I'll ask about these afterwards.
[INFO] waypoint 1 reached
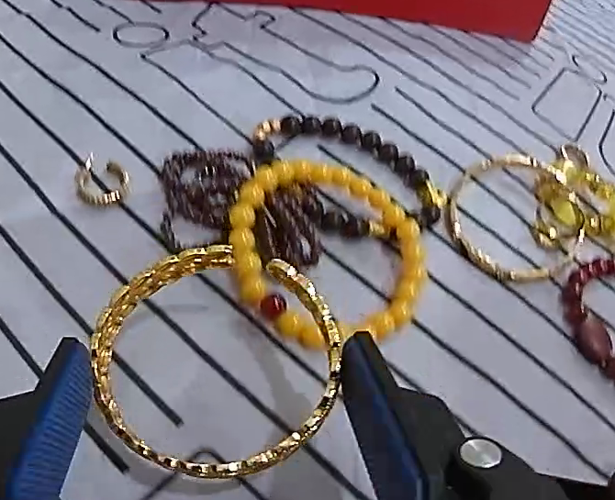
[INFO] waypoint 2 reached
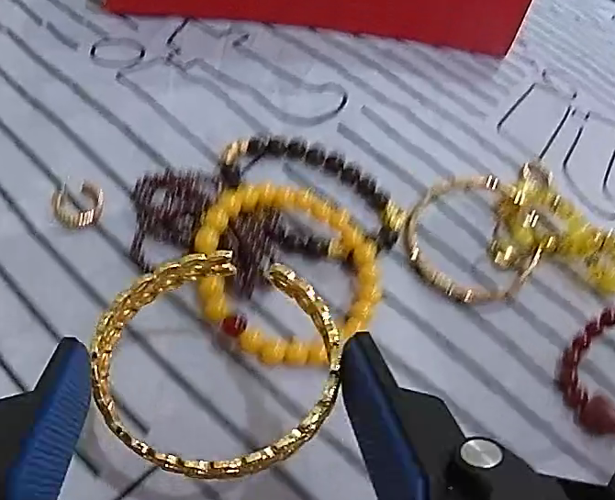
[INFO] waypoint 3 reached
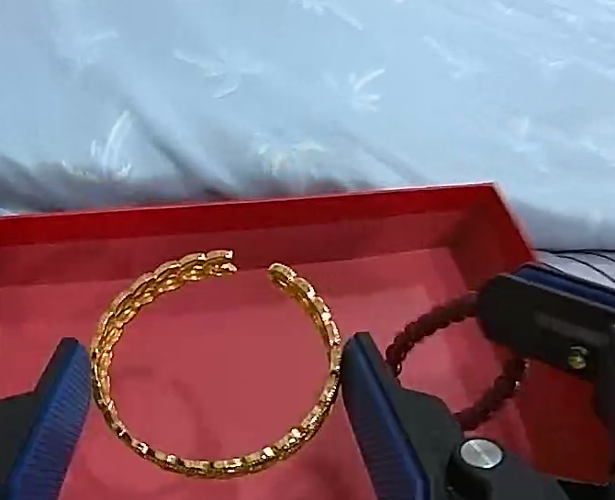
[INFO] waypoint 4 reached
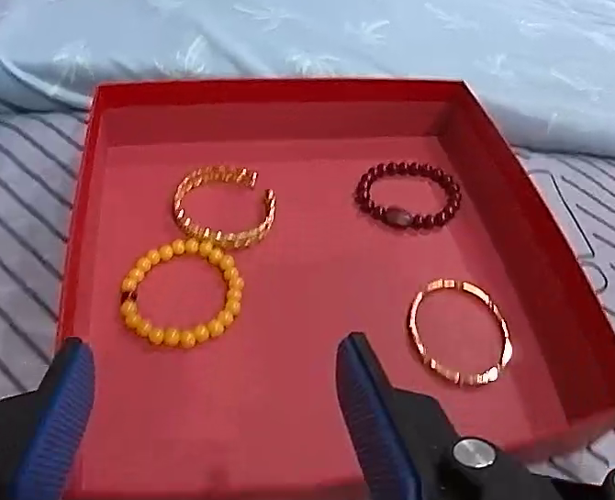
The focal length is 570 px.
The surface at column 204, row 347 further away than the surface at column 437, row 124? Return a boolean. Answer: False
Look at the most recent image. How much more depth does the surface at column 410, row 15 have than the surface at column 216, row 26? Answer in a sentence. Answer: The distance from the camera to the surface at column 410, row 15 minus the distance to the surface at column 216, row 26 comes out to 0.061 metres.
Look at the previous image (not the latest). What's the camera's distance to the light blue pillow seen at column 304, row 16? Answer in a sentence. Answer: The light blue pillow seen at column 304, row 16 has a depth from the camera of 0.348 metres.
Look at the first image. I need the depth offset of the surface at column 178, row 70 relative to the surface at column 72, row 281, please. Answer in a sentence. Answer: How much farther the surface at column 178, row 70 is than the surface at column 72, row 281 from the camera: 0.067 metres.
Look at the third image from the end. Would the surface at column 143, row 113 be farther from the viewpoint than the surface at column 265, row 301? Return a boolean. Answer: True
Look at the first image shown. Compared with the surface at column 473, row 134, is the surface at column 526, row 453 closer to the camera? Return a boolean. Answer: True
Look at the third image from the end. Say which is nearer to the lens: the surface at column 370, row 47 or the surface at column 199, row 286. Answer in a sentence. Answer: Comparing how far the surface at column 370, row 47 and the surface at column 199, row 286 are from the camera, the nearer is the surface at column 199, row 286.
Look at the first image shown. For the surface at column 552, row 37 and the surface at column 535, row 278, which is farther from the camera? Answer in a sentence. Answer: Ranking the surface at column 552, row 37 and the surface at column 535, row 278 by depth, the farther comes out as the surface at column 552, row 37.
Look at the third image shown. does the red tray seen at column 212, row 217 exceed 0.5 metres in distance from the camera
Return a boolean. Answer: False
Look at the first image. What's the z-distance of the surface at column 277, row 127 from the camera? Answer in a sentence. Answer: The depth at the surface at column 277, row 127 is 0.211 metres.
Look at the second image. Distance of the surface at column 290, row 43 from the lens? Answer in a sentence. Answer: Seen from the camera, the surface at column 290, row 43 lies at a depth of 0.277 metres.
